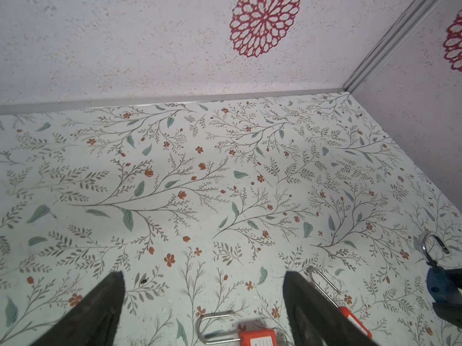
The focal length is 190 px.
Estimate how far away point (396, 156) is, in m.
0.542
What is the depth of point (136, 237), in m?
0.306
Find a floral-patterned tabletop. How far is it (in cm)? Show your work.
Pixel: (153, 179)
Edge pixels: (220, 102), (220, 329)
Span in pixels = 329 - 102 = 227 px
Physical span ~ 44.3 cm
Distance = focal length * physical span / span in pixels = 190 * 44.3 / 227 = 37.1 cm
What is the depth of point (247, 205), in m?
0.373
